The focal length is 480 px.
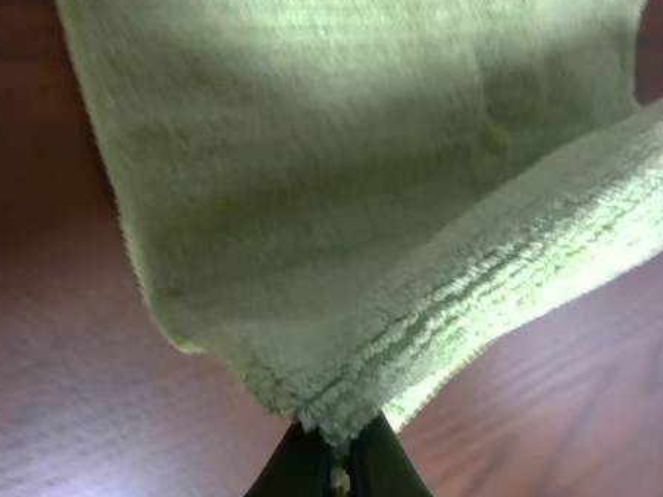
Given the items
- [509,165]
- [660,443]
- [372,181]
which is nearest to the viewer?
[372,181]

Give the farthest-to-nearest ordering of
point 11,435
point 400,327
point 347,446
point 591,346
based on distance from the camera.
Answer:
1. point 591,346
2. point 11,435
3. point 400,327
4. point 347,446

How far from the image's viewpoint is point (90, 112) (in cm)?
13.2

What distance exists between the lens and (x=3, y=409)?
0.412 ft

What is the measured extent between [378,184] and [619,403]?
251 mm

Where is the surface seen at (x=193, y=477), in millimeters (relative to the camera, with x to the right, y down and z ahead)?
(-45, 74, 155)

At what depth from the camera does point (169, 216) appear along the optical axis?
0.143m

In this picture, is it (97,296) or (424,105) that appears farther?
(424,105)

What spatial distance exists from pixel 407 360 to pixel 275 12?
0.120 metres

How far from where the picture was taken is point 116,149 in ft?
0.443

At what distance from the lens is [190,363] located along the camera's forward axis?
15.2 centimetres

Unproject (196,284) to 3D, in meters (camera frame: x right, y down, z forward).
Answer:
(-0.041, 0.011, 0.146)

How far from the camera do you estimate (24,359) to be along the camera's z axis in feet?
0.418

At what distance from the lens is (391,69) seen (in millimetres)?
183

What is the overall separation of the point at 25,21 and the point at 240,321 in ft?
0.320

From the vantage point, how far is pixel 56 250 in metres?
0.130

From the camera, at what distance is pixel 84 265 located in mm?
134

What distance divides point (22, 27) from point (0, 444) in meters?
0.109

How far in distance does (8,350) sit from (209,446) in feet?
0.220

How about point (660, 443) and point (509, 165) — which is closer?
point (509, 165)

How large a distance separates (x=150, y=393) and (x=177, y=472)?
0.029 metres

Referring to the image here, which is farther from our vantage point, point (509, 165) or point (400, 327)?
point (509, 165)

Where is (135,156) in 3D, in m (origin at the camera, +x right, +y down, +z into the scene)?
(-0.056, -0.026, 0.137)
